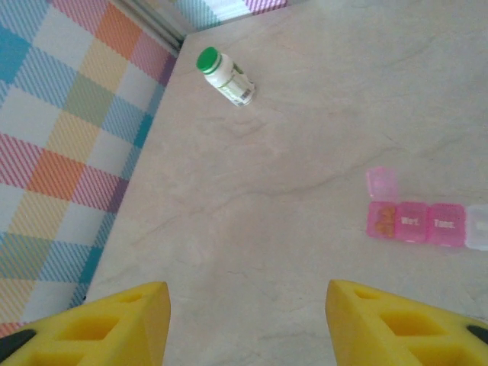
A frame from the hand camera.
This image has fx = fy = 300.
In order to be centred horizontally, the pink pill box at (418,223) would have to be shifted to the left.
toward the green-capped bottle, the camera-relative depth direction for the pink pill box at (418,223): farther
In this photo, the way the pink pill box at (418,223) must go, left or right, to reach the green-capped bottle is left.
